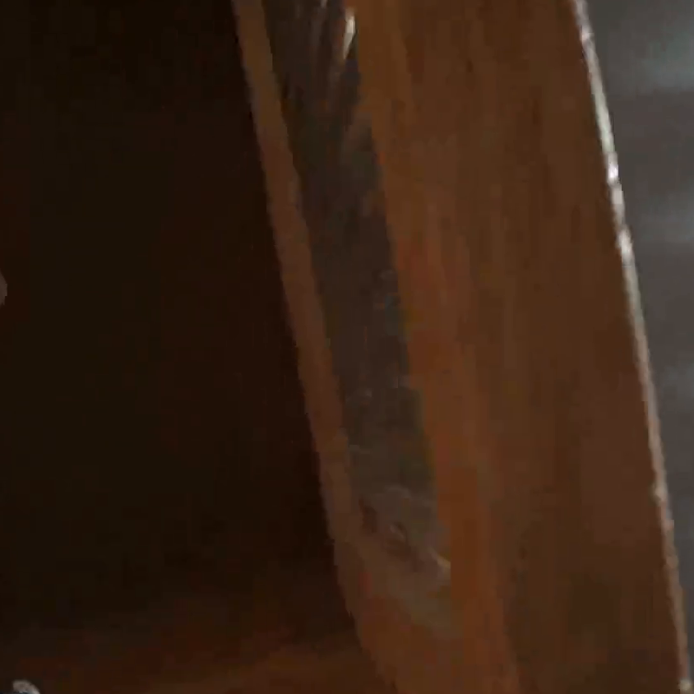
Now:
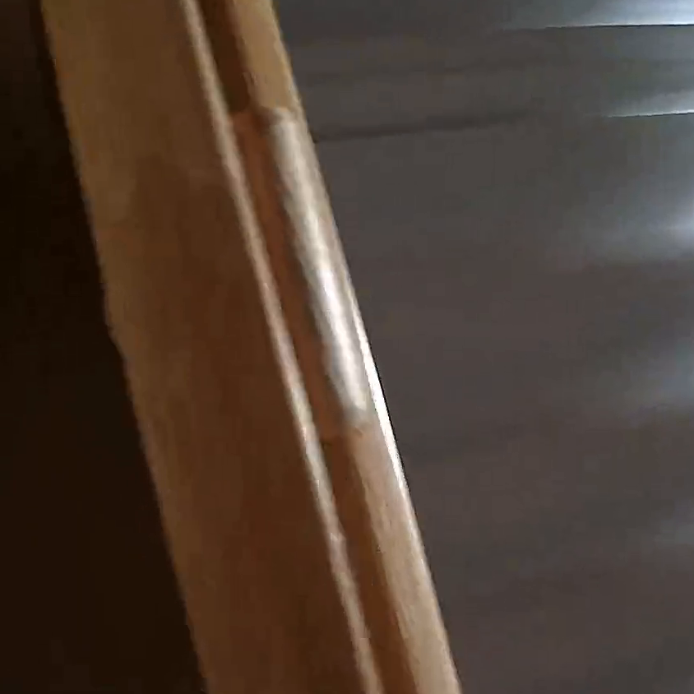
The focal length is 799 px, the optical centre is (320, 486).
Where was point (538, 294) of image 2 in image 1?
hidden
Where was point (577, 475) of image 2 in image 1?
hidden
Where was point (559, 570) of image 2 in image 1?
hidden
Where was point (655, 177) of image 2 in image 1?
out of view
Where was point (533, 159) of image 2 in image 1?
out of view
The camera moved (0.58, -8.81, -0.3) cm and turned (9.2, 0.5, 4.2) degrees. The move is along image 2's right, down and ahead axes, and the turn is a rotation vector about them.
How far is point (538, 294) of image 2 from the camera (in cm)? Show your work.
Match in image 1: hidden, so can't triangulate
Depth by eye ≈ 119.5 cm
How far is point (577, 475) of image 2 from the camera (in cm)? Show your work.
Match in image 1: hidden, so can't triangulate
Depth by eye ≈ 119.2 cm
